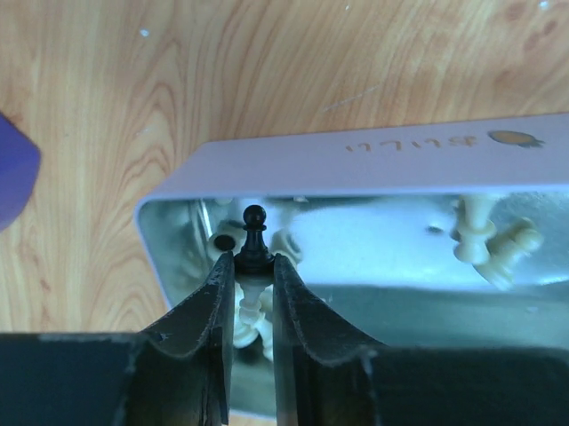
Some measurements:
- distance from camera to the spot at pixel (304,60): 5.5 in
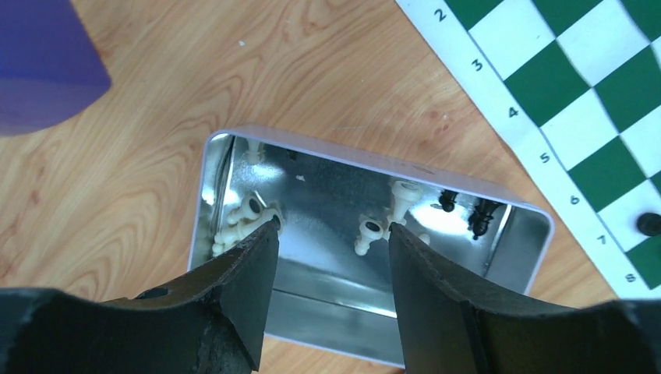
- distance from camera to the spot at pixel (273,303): 9.2 in
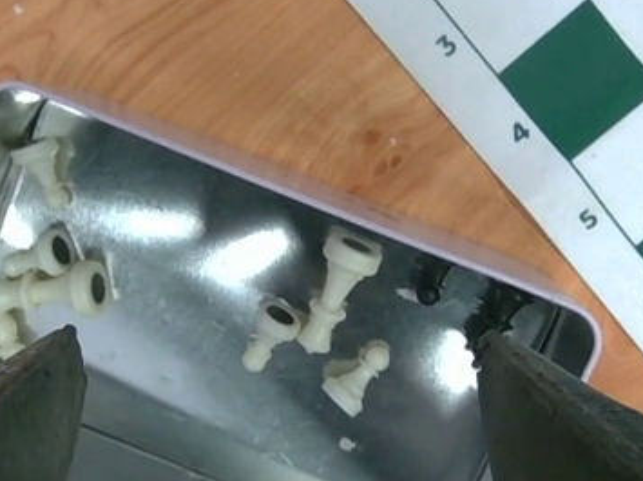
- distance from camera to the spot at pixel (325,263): 10.6 in
